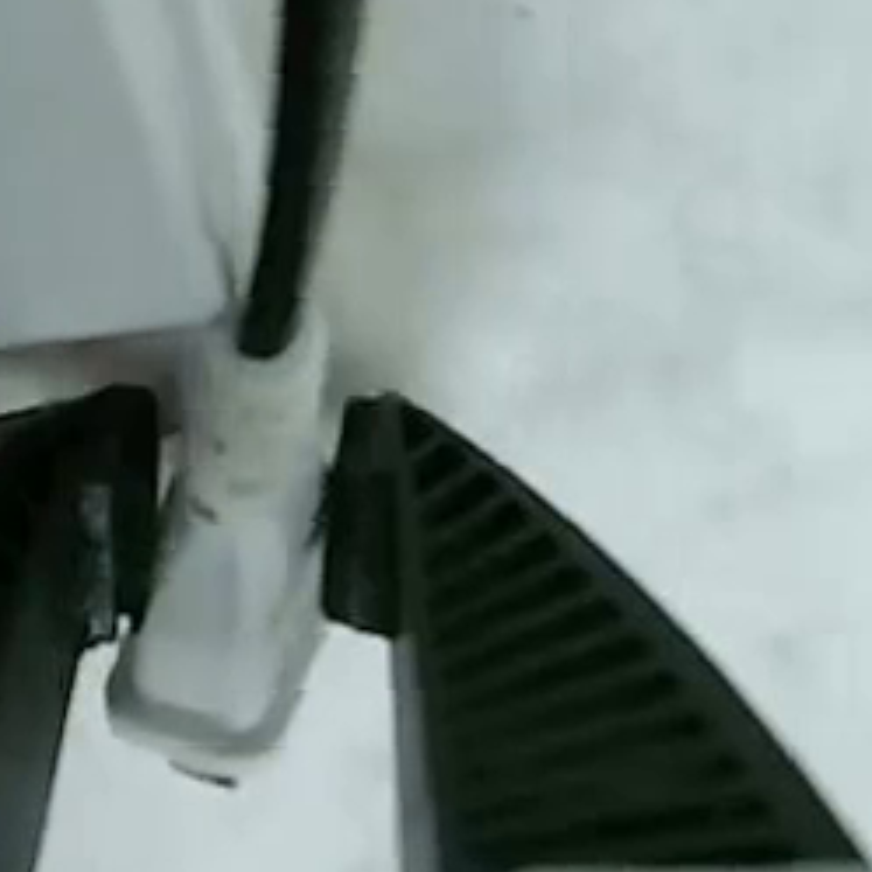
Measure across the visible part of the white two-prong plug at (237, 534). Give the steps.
Actual size ~ 1.2 cm
Opposite edges: (168, 518), (321, 555)
Apparent size = sqrt((321 - 168)**2 + (555 - 518)**2) = 157 px
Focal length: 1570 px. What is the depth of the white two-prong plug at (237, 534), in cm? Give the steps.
Depth = focal length * actual size / apparent size = 1570 * 1.2 / 157 = 12.0 cm
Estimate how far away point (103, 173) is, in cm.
9.0
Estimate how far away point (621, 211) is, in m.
0.11
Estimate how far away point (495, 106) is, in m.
0.11
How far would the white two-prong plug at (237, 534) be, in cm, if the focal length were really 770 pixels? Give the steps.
Depth = focal length * actual size / apparent size = 770 * 1.2 / 157 = 5.9 cm
